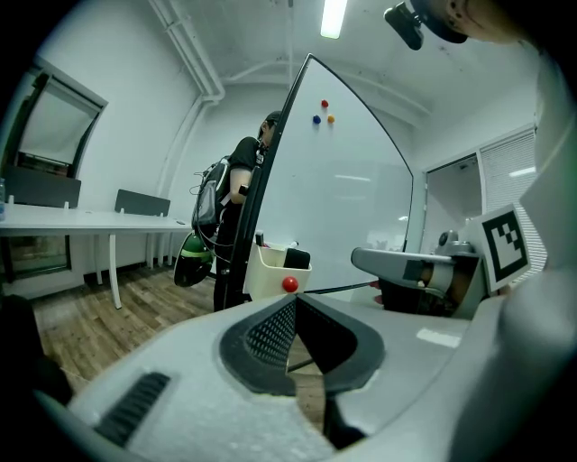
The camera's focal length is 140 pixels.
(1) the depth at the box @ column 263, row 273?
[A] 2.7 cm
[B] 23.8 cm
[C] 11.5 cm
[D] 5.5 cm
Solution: [B] 23.8 cm
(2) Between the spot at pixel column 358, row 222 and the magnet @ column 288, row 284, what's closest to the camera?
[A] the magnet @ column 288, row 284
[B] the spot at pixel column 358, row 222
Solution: [A] the magnet @ column 288, row 284
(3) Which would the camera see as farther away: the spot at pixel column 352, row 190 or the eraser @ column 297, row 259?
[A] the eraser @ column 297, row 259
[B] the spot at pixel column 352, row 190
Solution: [B] the spot at pixel column 352, row 190
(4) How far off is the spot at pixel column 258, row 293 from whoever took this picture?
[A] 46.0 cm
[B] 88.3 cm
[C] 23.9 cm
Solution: [C] 23.9 cm
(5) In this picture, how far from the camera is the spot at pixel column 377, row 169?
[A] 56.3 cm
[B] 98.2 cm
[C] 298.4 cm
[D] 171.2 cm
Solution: [A] 56.3 cm
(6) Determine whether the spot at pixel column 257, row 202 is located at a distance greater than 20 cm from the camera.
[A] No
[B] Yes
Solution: [B] Yes
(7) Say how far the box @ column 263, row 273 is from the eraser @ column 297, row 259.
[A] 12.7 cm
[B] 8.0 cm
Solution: [B] 8.0 cm
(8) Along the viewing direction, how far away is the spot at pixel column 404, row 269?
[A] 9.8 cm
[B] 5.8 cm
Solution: [A] 9.8 cm
